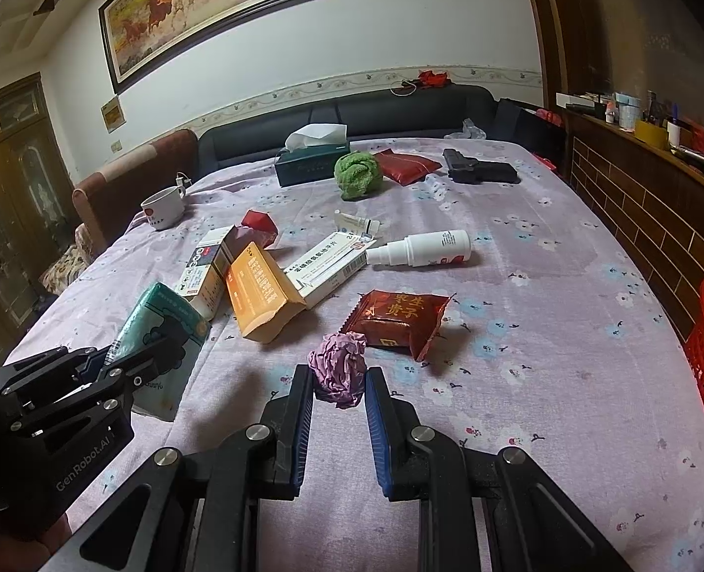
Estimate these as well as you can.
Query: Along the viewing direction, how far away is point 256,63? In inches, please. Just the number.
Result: 56.5
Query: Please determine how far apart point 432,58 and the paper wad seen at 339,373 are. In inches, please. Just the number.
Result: 70.0
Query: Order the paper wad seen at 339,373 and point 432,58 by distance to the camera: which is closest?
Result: paper wad seen at 339,373
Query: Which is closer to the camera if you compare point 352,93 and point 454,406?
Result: point 454,406
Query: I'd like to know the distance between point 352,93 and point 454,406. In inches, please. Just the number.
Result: 69.6
